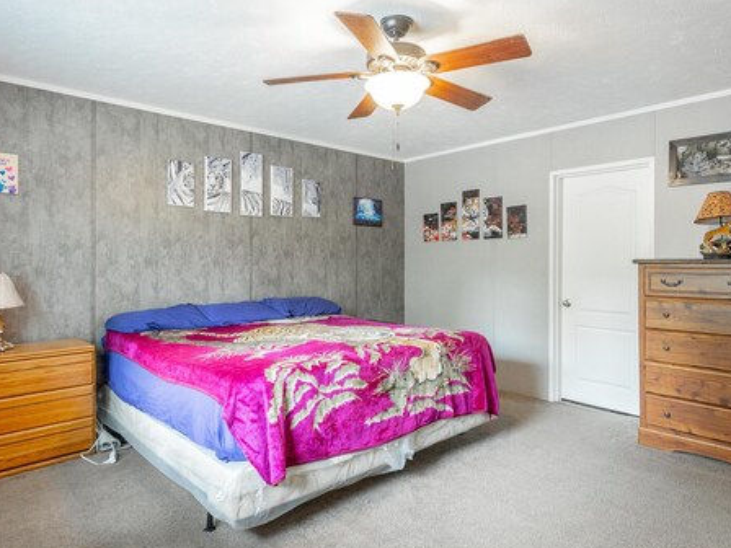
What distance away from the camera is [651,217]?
12.4 feet

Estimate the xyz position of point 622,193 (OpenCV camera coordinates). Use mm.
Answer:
(2091, -657, 3990)

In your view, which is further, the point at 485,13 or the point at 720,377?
the point at 720,377

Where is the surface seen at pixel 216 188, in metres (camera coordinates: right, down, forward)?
(-1.25, -0.72, 4.18)

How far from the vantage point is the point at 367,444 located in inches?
102

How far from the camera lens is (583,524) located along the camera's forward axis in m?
2.34

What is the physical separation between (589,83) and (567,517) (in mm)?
2629

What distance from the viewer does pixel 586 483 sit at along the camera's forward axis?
2771mm

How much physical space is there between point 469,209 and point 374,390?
2847 millimetres

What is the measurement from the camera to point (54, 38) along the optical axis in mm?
2627

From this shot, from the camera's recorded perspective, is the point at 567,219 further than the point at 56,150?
Yes

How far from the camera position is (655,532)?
226cm

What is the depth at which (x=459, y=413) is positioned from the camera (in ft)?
10.3

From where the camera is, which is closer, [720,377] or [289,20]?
[289,20]

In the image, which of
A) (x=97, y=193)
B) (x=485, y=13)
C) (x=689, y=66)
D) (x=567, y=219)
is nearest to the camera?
(x=485, y=13)

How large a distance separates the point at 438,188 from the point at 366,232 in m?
0.90

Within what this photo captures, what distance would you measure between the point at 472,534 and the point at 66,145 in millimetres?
3506

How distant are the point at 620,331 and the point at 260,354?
2.98m

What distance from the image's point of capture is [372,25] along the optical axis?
6.38ft

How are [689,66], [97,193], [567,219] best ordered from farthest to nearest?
[567,219] > [97,193] > [689,66]

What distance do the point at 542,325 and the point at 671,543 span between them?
2.40m

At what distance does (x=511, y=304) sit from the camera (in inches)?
184

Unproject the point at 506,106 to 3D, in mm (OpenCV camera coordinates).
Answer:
(1072, -1268, 3727)
